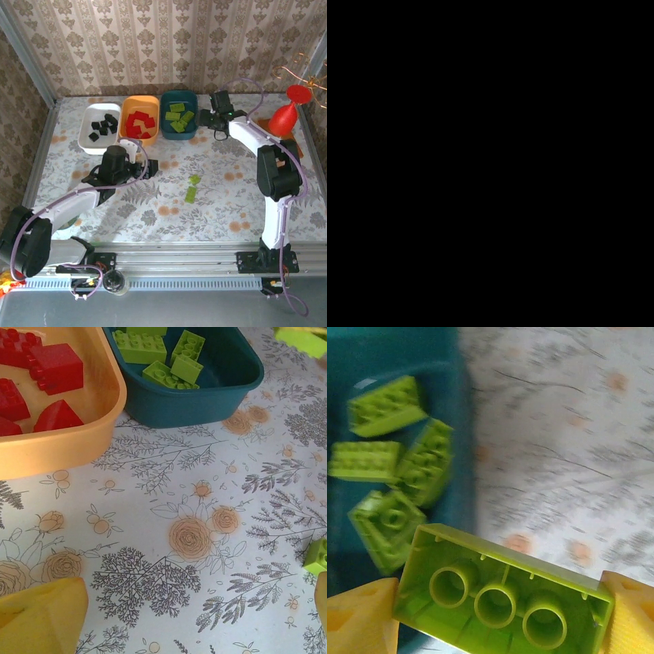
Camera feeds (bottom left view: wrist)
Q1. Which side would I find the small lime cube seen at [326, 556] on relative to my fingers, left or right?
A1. Right

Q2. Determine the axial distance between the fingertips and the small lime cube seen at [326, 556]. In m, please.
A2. Around 0.128 metres

